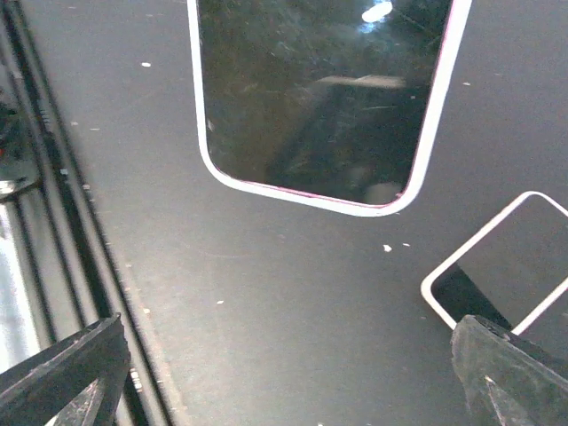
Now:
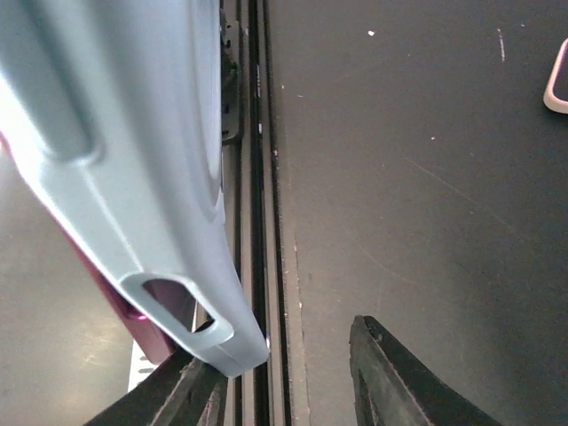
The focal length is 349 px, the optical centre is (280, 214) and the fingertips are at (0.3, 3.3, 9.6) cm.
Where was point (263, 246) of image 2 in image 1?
[96, 275]
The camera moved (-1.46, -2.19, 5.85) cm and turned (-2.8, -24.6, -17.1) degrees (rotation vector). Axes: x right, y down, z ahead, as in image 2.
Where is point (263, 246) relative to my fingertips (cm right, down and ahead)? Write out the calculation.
In image 1: (96, 275)
Lens distortion: small
With the camera's turn undone = (96, 275) rotated by (2.8, 24.6, 17.1) degrees = (253, 222)
Parallax in y = 222 - 246 = -24 px
Pixels from centre = 222 - 214 = 8 px
Depth = (focal length * move down - pixels from centre * move ahead) / parallax = (349 * (-2.19) - 8 * 5.85) / (-24) = (-764.31 - 46.8) / (-24) = -811.11 / (-24) = 33.8 cm
Right of the camera = (x - centre x) * depth / focal length = (263 - 280) * 33.8 / 349 = -1.6 cm
Down from the camera = (y - centre y) * depth / focal length = (246 - 214) * 33.8 / 349 = 3.1 cm
Offset = (right, down, depth) - fingertips = (-1.6, 3.1, 33.8) - (0.3, 3.3, 9.6) = (-1.9, -0.2, 24.2) cm
Between the fingers? no
